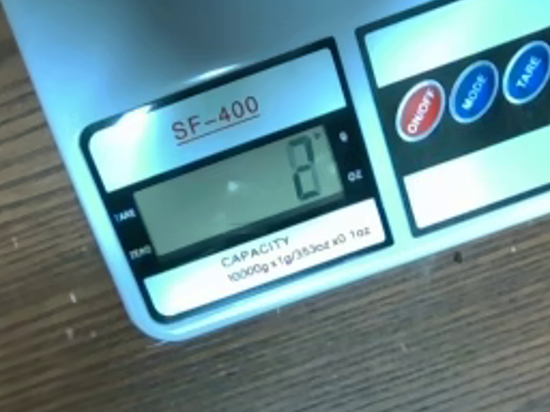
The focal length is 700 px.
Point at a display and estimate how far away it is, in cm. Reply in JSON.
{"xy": [273, 183], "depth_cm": 18.1}
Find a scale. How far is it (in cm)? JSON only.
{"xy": [325, 112], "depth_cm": 17.7}
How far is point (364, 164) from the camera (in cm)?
18.1
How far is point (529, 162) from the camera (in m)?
0.184
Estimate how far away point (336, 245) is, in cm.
18.7
